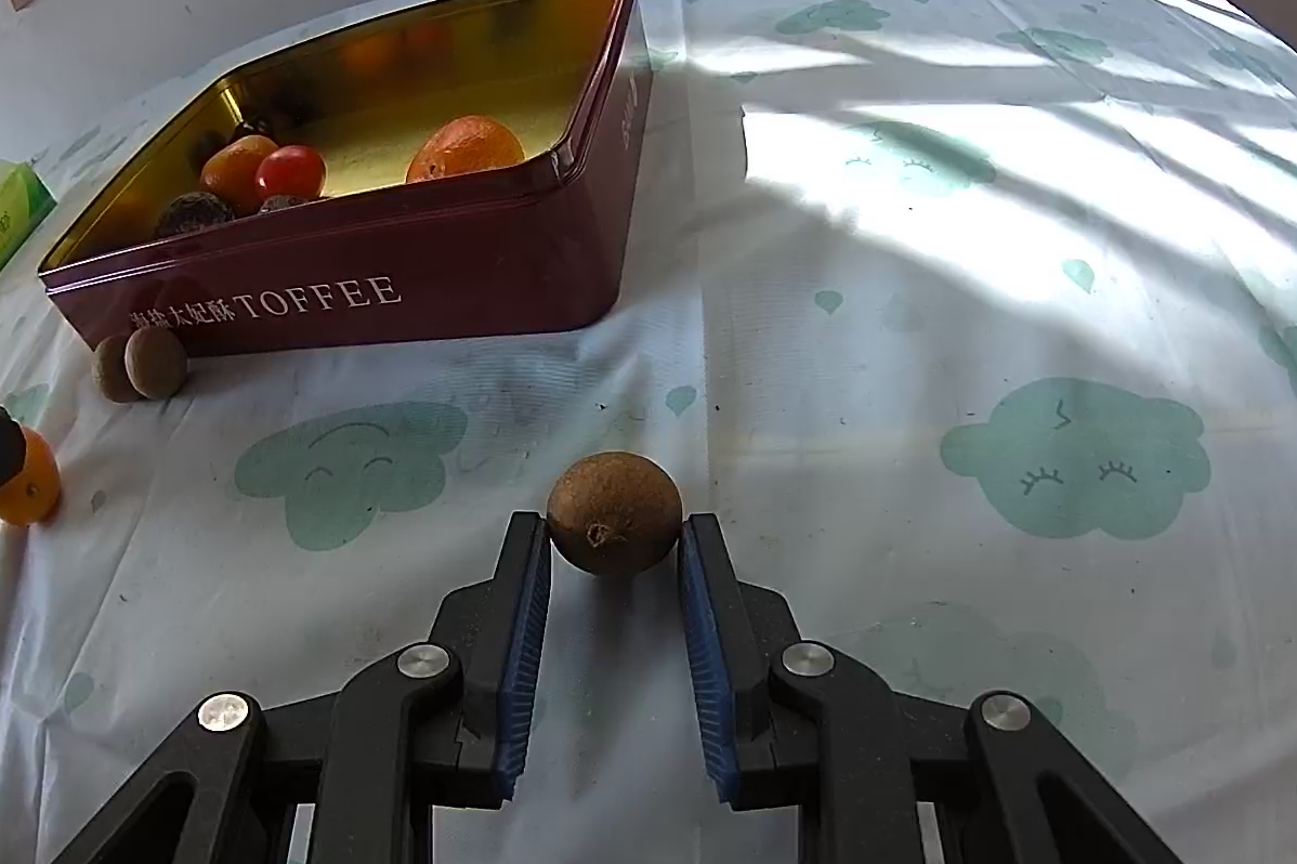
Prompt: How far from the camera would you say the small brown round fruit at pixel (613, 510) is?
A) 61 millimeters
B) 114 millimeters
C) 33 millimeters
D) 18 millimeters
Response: B) 114 millimeters

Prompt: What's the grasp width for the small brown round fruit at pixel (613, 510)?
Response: 25 millimeters.

